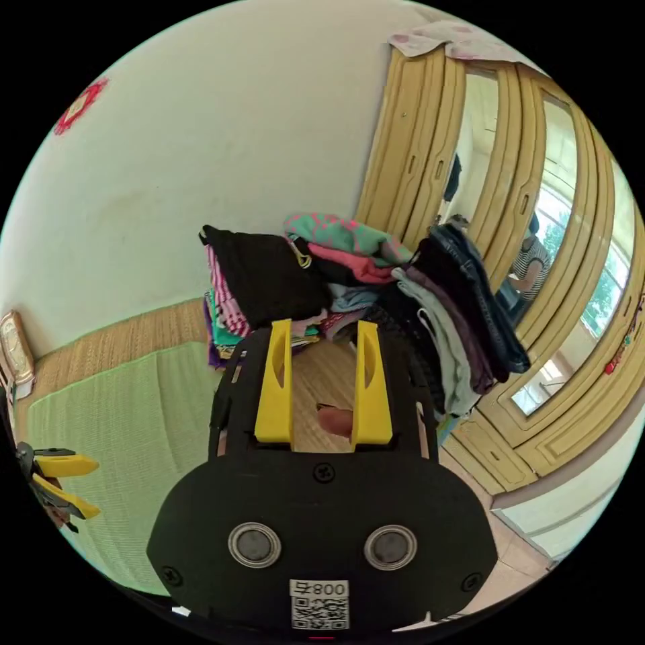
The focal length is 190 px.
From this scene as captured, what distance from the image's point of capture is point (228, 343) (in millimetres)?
391
